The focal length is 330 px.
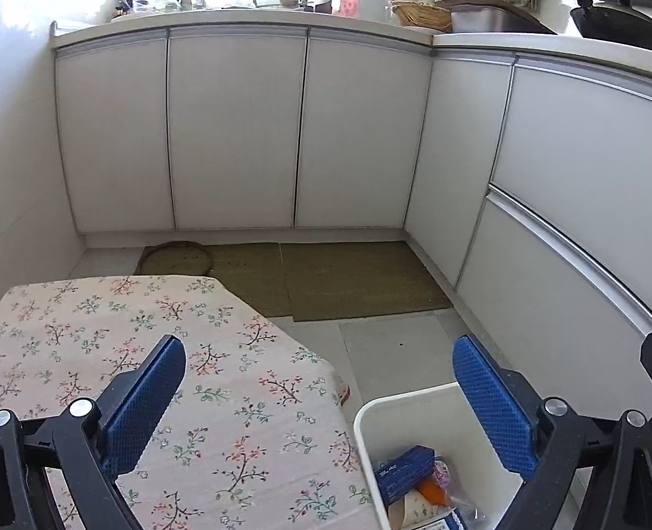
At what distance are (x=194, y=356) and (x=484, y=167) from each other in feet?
2.435

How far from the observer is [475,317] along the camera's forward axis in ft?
2.788

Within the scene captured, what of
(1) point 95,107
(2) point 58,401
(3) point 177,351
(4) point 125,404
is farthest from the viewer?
(1) point 95,107

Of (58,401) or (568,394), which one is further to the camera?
(568,394)

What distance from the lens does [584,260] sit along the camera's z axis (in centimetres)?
45.4

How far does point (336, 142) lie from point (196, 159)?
0.434m

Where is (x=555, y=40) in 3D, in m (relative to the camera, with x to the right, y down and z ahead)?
(0.437, -0.411, 0.398)

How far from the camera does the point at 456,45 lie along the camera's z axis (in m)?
0.715

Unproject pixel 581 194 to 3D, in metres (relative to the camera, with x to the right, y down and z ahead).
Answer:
(0.456, -0.118, 0.448)

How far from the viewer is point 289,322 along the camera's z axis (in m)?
0.856

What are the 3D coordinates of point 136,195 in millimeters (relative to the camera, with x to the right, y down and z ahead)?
(-609, -218, 924)

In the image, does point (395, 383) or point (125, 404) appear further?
point (395, 383)

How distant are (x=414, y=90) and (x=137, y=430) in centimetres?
108.7

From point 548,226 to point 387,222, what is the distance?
2.226 ft

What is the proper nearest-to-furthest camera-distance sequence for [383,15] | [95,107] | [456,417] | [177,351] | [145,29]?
1. [177,351]
2. [456,417]
3. [145,29]
4. [95,107]
5. [383,15]

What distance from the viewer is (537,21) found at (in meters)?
0.550

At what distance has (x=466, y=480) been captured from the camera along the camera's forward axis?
43.3cm

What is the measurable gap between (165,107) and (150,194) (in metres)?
0.283

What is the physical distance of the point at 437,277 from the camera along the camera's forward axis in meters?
1.055

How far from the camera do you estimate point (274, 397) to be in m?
0.374

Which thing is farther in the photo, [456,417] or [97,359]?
[456,417]

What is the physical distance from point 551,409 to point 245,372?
1.259 feet

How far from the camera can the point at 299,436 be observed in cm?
33.2
